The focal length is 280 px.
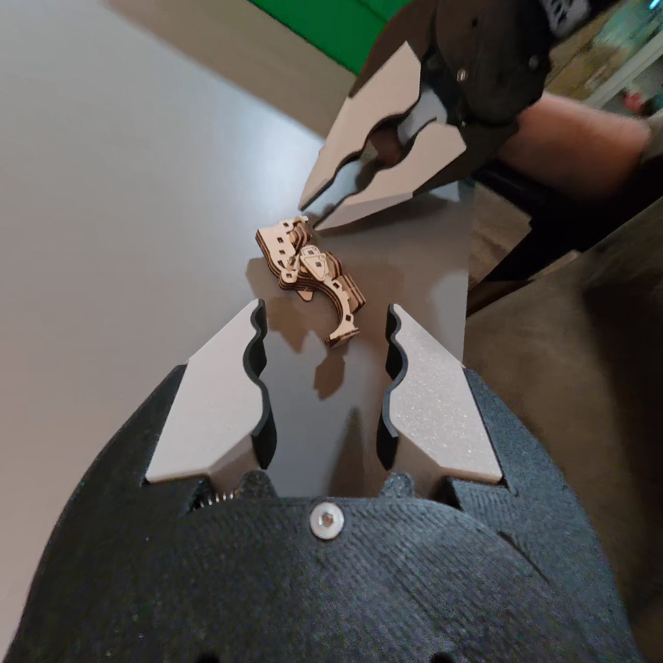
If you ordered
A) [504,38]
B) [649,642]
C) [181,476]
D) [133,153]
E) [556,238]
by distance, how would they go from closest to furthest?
[181,476] < [649,642] < [504,38] < [133,153] < [556,238]

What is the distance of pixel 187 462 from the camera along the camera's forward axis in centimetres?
6.3

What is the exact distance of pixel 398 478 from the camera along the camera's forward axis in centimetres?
6.0

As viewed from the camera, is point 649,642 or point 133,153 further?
point 133,153

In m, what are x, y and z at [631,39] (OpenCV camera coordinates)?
(3.164, -3.080, 2.934)

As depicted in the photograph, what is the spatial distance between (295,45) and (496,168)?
0.239m

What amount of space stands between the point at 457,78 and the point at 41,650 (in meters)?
0.243

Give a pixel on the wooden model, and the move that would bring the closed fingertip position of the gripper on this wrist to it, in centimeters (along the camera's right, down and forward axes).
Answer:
(308, 272), offset (-1.3, -2.0, 0.9)

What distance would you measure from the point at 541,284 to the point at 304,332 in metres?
0.220

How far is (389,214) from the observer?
242 millimetres

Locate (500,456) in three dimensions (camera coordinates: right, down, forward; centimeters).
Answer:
(3.9, 2.9, 6.5)

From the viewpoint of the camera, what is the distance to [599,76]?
114.11 inches

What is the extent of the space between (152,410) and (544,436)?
210 millimetres

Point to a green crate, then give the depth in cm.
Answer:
[323,28], 28.1 cm

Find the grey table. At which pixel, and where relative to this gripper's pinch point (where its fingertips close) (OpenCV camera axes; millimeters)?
(107,215), offset (-123, -49, 0)

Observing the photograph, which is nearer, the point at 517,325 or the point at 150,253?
the point at 150,253

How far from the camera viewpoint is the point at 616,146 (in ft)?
0.826

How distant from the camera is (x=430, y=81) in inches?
6.47

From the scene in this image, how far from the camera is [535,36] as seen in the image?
15.0cm

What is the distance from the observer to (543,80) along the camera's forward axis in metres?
0.157
